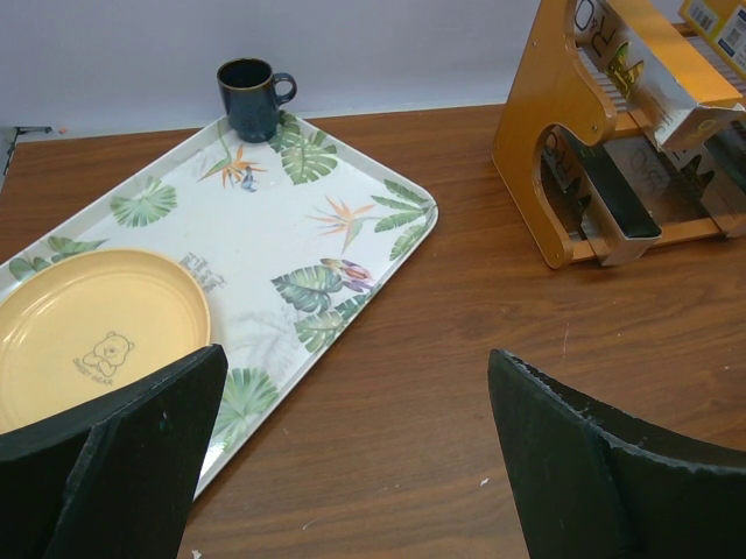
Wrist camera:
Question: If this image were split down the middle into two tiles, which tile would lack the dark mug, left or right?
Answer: right

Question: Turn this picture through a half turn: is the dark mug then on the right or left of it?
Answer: right

